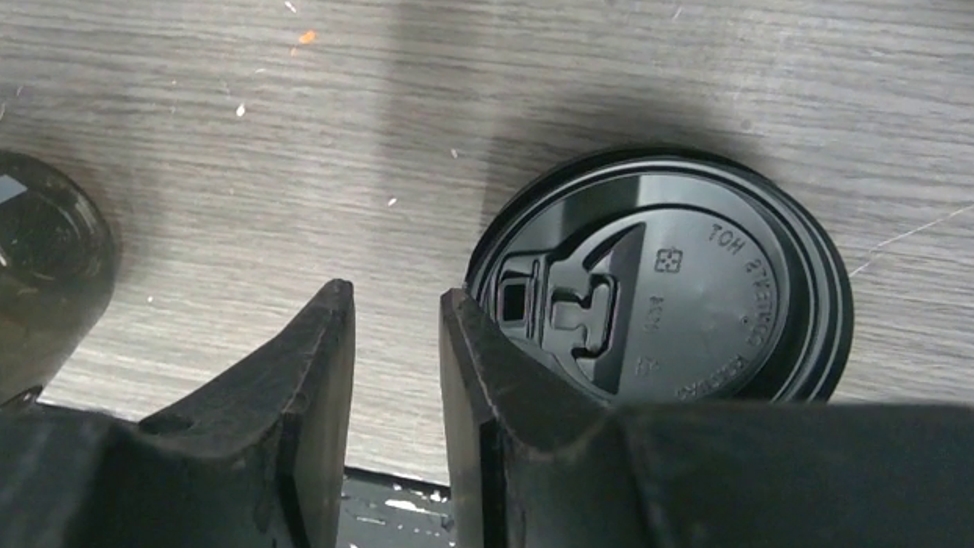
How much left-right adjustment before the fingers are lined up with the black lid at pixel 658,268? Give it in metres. Right: 0.065 metres
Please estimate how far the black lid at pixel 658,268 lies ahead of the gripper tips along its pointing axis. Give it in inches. 0.7 inches
